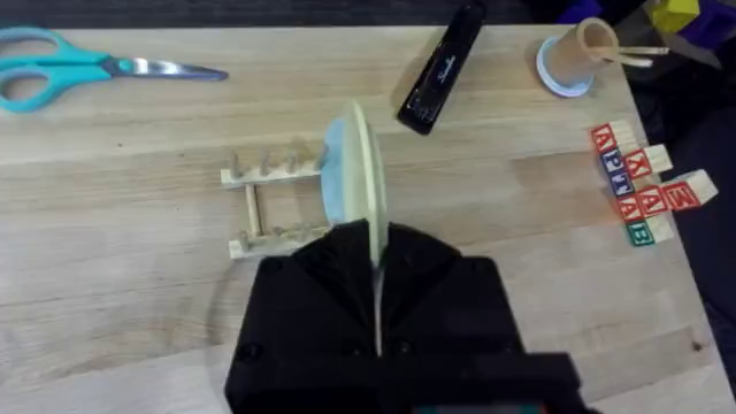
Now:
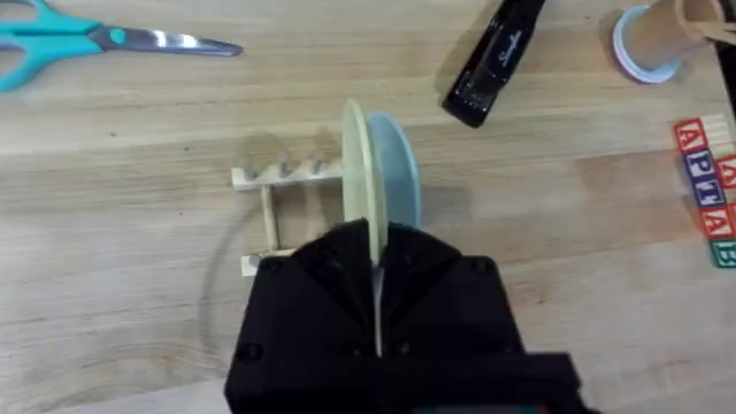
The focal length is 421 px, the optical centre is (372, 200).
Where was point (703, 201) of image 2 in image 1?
[618, 191]
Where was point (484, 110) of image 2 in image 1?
[431, 121]
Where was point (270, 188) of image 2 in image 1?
[253, 185]
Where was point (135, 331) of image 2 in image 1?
[138, 308]
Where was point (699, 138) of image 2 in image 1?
[610, 140]
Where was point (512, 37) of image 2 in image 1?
[447, 60]
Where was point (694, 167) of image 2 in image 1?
[608, 163]
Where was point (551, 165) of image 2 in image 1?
[490, 164]
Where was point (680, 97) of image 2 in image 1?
[595, 108]
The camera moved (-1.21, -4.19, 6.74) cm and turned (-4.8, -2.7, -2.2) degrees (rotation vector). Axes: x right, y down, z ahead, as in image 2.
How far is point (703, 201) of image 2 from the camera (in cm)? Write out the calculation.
Match in image 1: (618, 191)
Lens distortion: small
With the camera's turn undone = (618, 191) rotated by (4.8, 2.7, 2.2) degrees = (647, 165)
Shift in x = 647 - 703 = -56 px
Pixels from centre = 647 - 372 = 275 px
Depth = (focal length * move right - pixels from centre * move ahead) / shift = (421 * (-1.21) - 275 * 6.74) / (-56) = (-509.41 - 1853.5) / (-56) = -2362.91 / (-56) = 42.2 cm
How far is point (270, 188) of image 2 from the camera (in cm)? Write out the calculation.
Match in image 1: (253, 185)
Lens distortion: small
With the camera's turn undone = (253, 185) rotated by (4.8, 2.7, 2.2) degrees = (275, 146)
Shift in y = 146 - 188 = -42 px
Pixels from centre = 146 - 200 = -54 px
Depth = (focal length * move down - pixels from centre * move ahead) / shift = (421 * (-4.19) - (-54) * 6.74) / (-42) = (-1763.99 - (-363.96)) / (-42) = -1400.03 / (-42) = 33.3 cm
